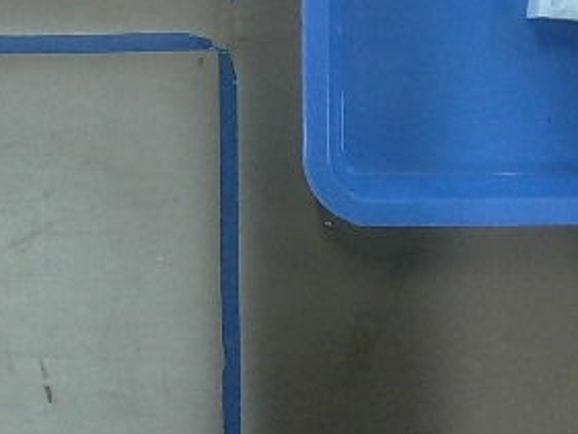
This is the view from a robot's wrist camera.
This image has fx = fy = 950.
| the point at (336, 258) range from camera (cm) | 53.9 |
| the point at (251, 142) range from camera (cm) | 52.5 |
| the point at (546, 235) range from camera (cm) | 54.6 |
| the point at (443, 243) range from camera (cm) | 54.2 |
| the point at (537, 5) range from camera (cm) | 50.6 |
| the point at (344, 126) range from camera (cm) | 52.6 |
